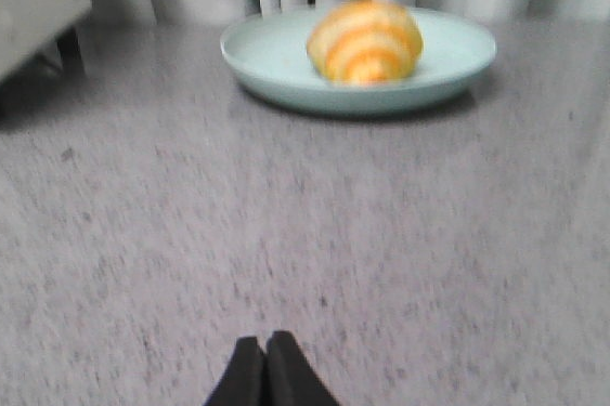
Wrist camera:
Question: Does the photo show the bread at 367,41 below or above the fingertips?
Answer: above

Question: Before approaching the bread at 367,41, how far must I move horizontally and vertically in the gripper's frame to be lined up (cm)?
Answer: 7.3 cm right / 6.4 cm up

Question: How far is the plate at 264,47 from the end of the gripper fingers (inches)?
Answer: 15.5 in

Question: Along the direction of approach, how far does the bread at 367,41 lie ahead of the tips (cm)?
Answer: 29.2 cm

